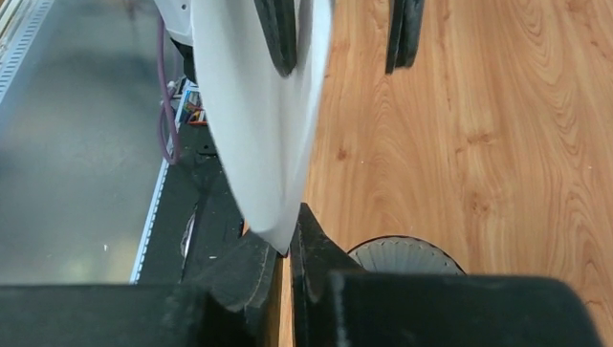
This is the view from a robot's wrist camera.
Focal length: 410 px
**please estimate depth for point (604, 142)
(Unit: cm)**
Approximately 48.6 centimetres.

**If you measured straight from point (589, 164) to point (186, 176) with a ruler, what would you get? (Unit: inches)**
roughly 19.2 inches

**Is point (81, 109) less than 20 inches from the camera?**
no

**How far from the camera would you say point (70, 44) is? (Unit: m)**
It's 0.711 metres away.

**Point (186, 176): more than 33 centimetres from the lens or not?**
yes

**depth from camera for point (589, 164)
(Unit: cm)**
The camera is 47.7 centimetres from point (589, 164).

